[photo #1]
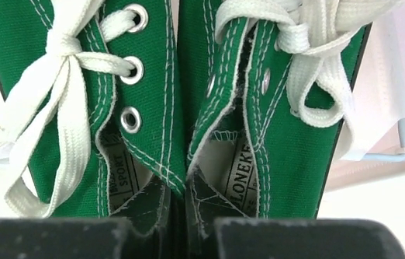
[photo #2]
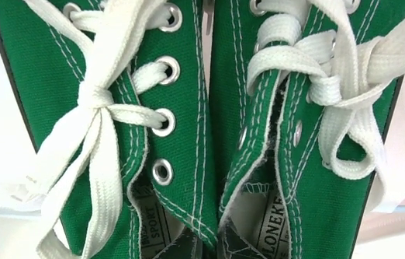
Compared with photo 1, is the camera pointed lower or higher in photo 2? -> higher
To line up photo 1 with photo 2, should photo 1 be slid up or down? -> down
